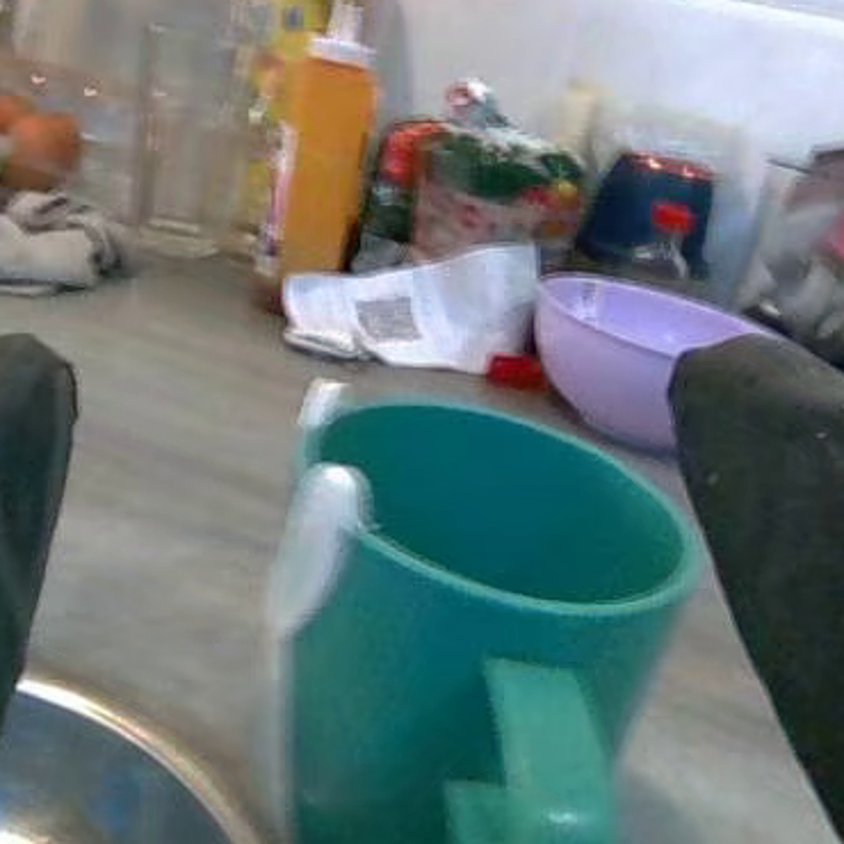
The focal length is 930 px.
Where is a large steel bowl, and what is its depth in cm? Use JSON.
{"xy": [92, 806], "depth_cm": 17.8}
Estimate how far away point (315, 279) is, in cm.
56.0
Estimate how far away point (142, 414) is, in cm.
40.2
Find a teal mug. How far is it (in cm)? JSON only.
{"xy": [477, 589], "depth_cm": 15.9}
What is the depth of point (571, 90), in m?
0.657
